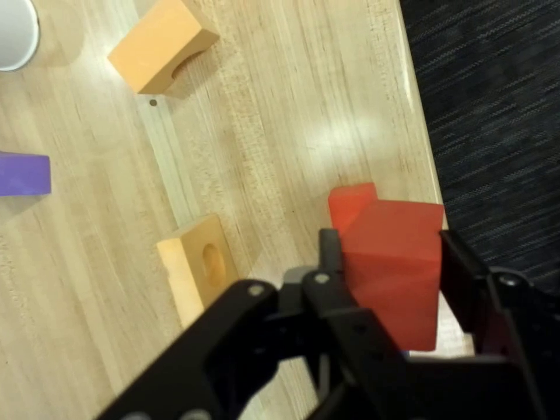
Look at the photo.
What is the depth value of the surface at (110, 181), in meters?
0.417 metres
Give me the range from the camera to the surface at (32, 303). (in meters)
0.472 metres
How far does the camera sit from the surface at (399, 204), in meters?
0.190 metres
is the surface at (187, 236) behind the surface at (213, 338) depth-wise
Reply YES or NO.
YES
